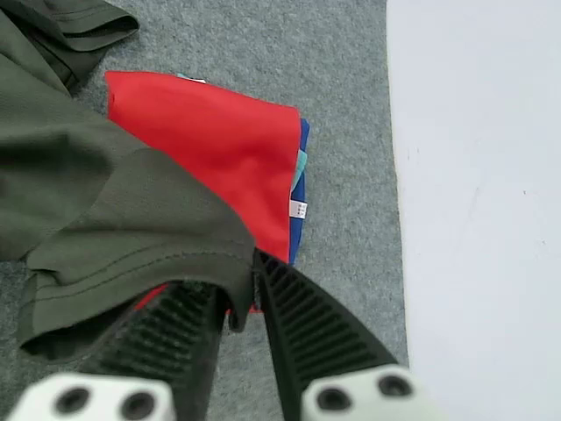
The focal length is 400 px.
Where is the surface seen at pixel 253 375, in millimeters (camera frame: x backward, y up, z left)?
(-386, -164, 21)

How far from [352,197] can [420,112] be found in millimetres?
147

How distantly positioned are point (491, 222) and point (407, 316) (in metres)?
0.165

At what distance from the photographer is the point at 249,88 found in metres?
0.424

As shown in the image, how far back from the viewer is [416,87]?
1.721ft

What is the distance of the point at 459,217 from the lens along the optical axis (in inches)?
18.50

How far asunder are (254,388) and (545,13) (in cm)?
47.7

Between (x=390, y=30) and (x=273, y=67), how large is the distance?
221mm

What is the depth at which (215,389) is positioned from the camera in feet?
1.186

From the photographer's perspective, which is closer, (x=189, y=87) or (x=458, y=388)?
(x=189, y=87)

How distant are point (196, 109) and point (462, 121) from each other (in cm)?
33.2

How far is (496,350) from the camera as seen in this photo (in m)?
0.433

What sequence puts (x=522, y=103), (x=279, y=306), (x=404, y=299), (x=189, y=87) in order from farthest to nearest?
(x=404, y=299) > (x=522, y=103) > (x=189, y=87) > (x=279, y=306)

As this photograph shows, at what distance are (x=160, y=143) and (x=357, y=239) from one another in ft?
0.933

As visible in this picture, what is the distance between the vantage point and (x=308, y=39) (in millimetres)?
482

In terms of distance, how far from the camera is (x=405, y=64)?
1.771ft

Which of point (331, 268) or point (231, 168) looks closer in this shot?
point (231, 168)

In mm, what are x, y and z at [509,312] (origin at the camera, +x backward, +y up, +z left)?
(-423, -113, -248)

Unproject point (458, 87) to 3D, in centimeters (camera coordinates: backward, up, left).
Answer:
(-47.7, 14.1, -21.9)

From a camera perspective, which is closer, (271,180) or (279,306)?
(279,306)

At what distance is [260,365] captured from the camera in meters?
0.391

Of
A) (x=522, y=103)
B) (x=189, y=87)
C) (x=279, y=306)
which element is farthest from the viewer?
(x=522, y=103)

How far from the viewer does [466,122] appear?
18.40 inches
